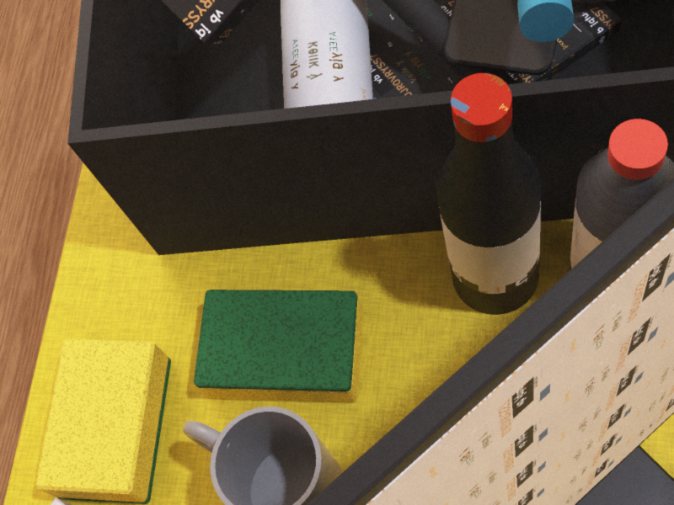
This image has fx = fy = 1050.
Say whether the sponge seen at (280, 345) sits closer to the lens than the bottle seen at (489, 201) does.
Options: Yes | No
No
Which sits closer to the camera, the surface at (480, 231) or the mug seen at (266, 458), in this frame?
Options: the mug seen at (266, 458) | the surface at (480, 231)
the surface at (480, 231)
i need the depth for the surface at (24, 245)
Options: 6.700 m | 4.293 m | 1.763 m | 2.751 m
1.763 m
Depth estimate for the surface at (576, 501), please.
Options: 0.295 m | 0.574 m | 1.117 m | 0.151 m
0.574 m
